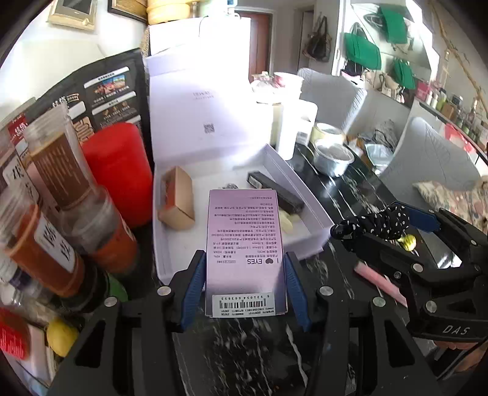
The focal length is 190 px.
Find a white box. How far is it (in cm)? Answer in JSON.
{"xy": [216, 158], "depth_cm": 34.5}
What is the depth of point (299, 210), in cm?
27.8
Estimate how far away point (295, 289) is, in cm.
8.7
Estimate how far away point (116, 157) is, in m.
0.188
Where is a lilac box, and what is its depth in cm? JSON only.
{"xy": [246, 285], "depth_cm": 10.5}
